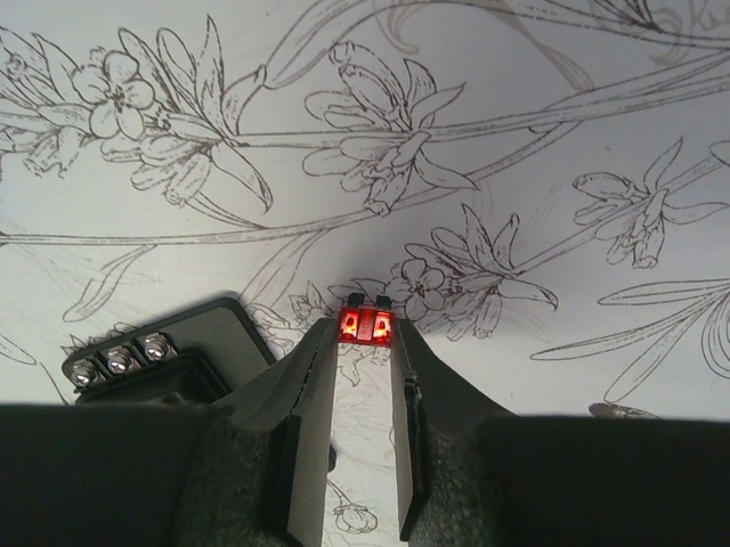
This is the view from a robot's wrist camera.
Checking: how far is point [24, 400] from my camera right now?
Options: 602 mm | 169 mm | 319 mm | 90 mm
169 mm
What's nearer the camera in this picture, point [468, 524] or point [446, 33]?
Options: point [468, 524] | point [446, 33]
point [468, 524]
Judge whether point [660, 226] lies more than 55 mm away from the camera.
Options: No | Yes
Yes
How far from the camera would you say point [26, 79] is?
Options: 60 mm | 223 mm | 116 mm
116 mm
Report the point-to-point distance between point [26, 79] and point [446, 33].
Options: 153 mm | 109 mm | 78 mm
109 mm
